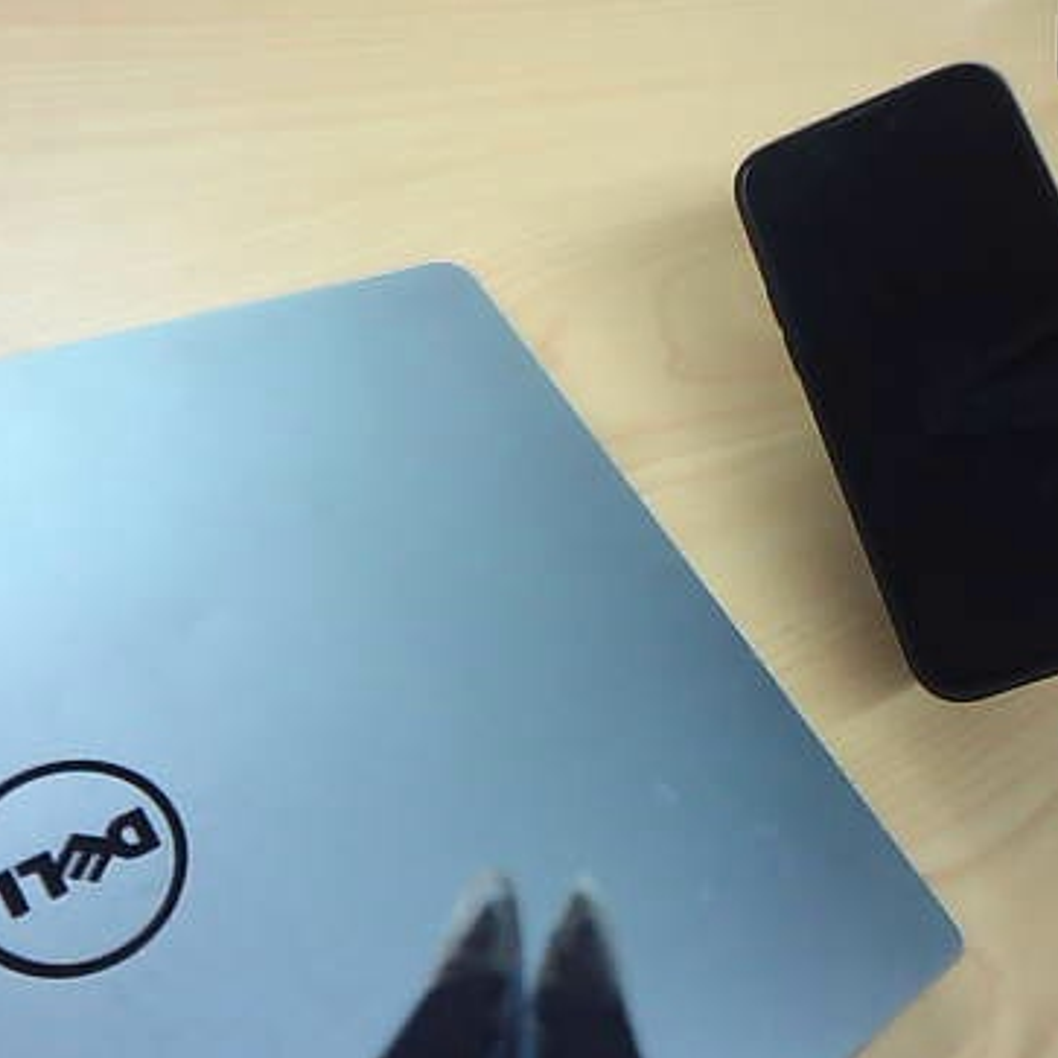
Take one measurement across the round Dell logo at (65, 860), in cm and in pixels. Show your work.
Actual size ≈ 3.9 cm
Edge pixels: (65, 762), (65, 977)
Size in pixels = 977 - 762 = 215 px
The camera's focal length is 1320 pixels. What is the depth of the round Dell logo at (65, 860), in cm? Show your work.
Depth = focal length × actual size / size in pixels = 1320 × 3.9 / 215 = 23.9 cm
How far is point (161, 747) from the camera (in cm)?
26.1
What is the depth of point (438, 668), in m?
0.297
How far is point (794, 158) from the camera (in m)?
0.377
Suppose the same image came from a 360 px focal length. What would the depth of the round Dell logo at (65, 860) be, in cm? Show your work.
Depth = focal length × actual size / size in pixels = 360 × 3.9 / 215 = 6.5 cm
